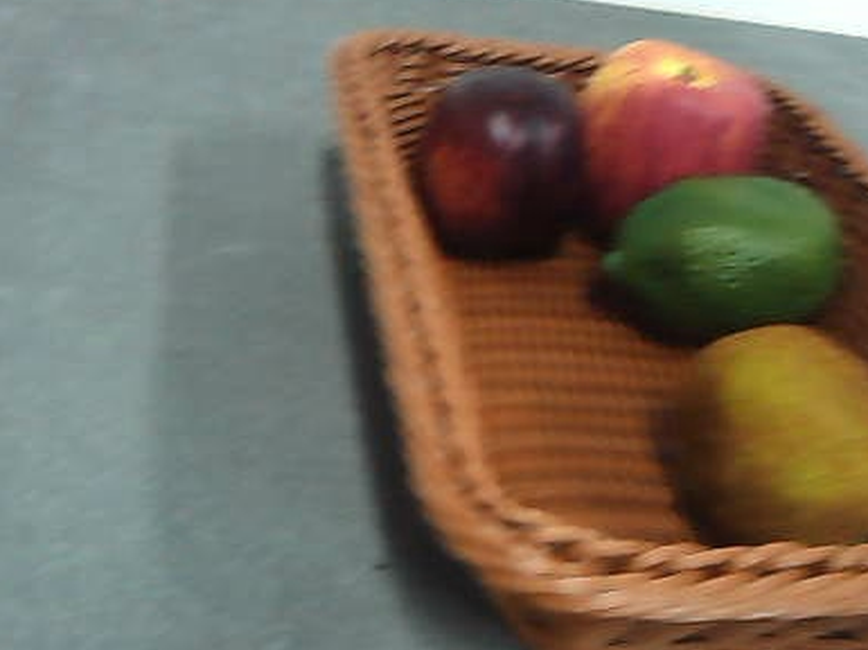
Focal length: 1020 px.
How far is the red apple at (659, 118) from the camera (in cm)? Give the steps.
Physical size ≈ 6.8 cm
Opposite edges: (584, 144), (761, 83)
Size in pixels = sqrt((761 - 584)^2 + (144 - 83)^2) = 187 px
Depth = focal length * physical size / size in pixels = 1020 * 6.8 / 187 = 37.1 cm
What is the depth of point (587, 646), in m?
0.239
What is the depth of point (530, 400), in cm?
32.0
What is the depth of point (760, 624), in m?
0.238
